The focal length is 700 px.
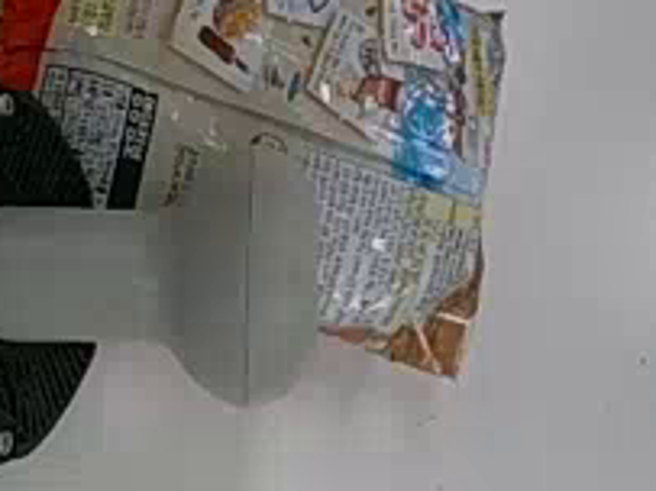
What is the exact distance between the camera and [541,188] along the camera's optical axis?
0.399 m

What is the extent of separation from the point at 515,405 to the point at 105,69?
0.892ft

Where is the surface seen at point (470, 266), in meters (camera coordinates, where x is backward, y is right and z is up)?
(-0.280, 0.056, -0.008)

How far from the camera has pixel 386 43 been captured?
0.845 ft

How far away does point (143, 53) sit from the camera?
0.207 m

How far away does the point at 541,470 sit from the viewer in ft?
1.250

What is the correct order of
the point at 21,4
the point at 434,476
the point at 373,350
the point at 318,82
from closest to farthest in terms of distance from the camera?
the point at 21,4
the point at 318,82
the point at 373,350
the point at 434,476

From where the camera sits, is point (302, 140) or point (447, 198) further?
point (447, 198)

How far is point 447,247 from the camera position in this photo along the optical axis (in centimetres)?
26.8

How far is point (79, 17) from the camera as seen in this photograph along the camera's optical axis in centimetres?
20.2

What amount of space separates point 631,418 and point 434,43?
285mm

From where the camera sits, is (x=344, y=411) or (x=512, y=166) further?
(x=512, y=166)

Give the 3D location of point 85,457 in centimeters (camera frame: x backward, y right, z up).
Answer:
(-24.0, -8.4, -7.4)

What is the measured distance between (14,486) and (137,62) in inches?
5.61

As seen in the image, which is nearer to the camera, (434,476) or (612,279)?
(434,476)

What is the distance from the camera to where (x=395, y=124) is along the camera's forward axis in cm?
25.4

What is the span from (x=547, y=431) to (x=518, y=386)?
0.114 ft

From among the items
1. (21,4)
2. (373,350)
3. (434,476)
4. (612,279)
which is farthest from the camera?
(612,279)

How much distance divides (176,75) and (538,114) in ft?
0.826

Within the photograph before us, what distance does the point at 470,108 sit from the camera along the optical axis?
0.282 m

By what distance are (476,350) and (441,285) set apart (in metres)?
0.100

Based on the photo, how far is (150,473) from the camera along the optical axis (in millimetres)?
253

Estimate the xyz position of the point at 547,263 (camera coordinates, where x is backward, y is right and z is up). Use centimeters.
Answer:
(-39.7, 12.3, -1.0)
